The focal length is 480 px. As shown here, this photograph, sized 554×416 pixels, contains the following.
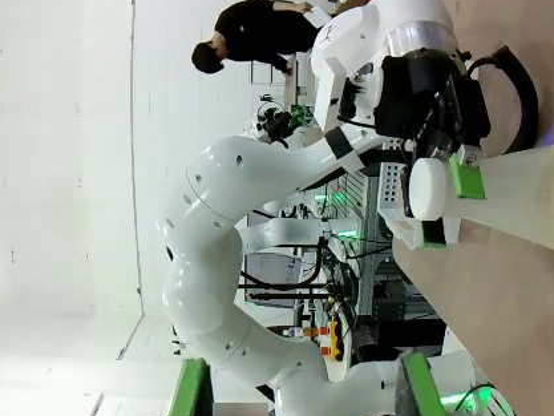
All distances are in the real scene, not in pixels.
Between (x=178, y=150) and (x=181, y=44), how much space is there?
0.981 metres

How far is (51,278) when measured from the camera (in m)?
4.396

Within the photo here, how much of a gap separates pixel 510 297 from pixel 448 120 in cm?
26.7

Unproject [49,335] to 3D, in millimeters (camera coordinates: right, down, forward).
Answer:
(-2317, 1254, 4401)

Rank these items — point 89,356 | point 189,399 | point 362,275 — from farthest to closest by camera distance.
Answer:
1. point 89,356
2. point 362,275
3. point 189,399

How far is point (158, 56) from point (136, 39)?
268 millimetres

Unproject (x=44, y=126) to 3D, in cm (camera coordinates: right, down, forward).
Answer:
(-214.9, -78.2, 408.5)

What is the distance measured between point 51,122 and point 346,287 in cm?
329.1

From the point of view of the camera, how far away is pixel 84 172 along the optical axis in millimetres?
4263

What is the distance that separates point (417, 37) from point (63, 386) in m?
4.165

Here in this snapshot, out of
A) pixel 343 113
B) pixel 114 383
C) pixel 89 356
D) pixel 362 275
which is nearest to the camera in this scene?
pixel 343 113

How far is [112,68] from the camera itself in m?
4.089

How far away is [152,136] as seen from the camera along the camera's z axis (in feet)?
14.119

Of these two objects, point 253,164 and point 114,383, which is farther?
point 114,383

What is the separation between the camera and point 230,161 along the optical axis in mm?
606

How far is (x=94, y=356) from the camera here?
4.152m

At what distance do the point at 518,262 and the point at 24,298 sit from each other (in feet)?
16.108

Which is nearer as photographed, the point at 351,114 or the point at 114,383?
the point at 351,114

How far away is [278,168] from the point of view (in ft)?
2.056

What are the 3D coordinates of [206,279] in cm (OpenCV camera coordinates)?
(-9.6, 9.7, 64.9)

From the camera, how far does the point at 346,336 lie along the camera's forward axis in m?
2.029

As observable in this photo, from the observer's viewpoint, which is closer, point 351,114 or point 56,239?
point 351,114

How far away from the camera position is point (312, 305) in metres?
2.885
